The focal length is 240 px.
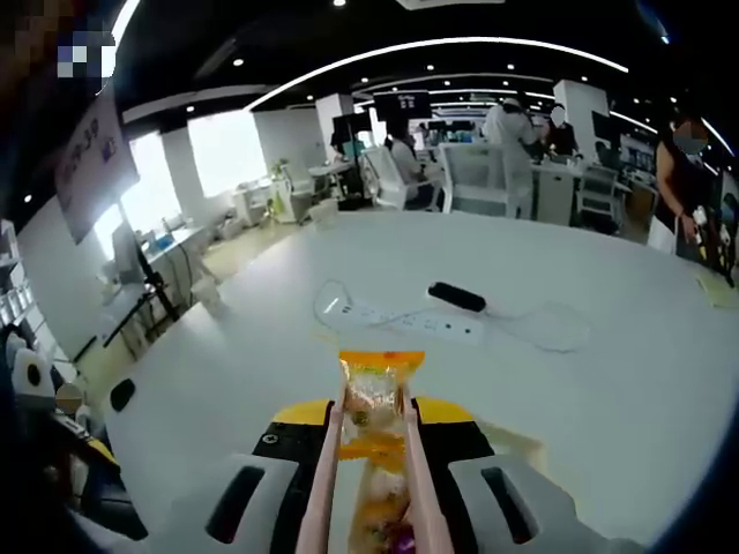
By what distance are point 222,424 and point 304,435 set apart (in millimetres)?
343

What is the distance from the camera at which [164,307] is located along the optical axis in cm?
70.4

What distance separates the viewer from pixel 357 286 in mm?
543

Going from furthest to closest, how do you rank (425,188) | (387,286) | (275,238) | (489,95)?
1. (489,95)
2. (275,238)
3. (425,188)
4. (387,286)

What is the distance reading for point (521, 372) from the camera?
0.29 meters

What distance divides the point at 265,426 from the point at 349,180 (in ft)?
13.12

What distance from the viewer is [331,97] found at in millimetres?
4662

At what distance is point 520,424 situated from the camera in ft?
0.76

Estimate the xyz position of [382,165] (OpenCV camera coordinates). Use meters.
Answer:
(0.077, -0.955, 1.777)

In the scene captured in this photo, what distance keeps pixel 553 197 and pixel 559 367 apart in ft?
7.91

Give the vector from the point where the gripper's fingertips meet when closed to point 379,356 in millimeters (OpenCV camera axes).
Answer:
(-8, -14, 16)

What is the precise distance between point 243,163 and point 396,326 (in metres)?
5.26

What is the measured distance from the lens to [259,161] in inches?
172.49

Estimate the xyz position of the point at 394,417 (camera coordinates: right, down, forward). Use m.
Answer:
(0.011, 0.069, 0.116)

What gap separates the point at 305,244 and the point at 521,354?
0.72 m

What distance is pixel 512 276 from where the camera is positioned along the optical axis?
48.1cm

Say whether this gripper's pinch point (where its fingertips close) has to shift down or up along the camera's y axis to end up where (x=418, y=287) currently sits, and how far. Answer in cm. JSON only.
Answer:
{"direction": "up", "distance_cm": 5.2}

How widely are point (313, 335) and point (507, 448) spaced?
1.182 ft

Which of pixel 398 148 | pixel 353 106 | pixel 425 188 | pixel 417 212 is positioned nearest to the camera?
pixel 417 212

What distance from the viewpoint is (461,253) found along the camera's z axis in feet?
1.96

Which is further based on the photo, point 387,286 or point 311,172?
point 311,172

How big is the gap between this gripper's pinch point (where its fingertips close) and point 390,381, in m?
0.003

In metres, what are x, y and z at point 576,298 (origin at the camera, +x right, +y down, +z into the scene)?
(0.422, 0.025, 0.380)

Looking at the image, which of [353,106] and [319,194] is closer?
[319,194]

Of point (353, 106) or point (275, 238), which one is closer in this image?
point (275, 238)

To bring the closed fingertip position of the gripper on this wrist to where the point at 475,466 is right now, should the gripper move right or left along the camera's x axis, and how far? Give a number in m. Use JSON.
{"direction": "right", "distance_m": 0.019}

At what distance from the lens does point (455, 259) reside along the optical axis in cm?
57.9
